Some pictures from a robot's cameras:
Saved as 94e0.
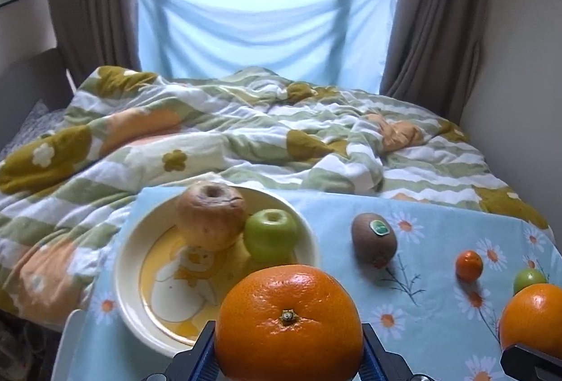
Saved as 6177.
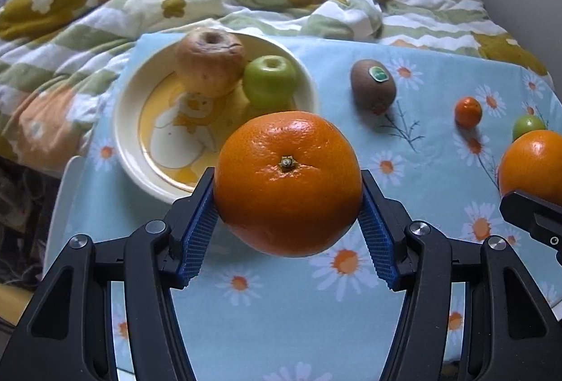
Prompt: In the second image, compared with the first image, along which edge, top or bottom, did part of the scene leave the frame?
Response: top

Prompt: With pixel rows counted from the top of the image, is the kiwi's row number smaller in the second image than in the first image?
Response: yes

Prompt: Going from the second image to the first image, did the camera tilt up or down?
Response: up

